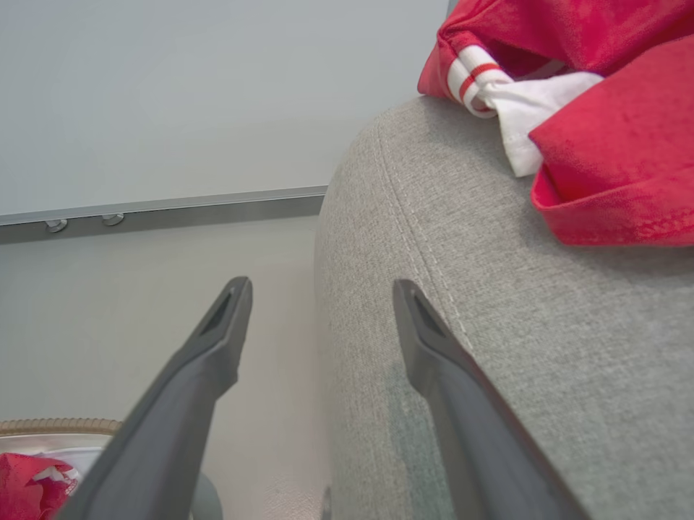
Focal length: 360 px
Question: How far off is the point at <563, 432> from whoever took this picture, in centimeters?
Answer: 10.3 cm.

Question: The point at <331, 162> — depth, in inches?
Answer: 22.5 in.

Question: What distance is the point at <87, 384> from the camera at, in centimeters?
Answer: 42.6 cm.

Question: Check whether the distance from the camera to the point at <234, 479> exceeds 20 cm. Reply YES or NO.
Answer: YES.

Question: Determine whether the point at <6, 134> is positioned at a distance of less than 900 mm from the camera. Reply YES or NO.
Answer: YES.

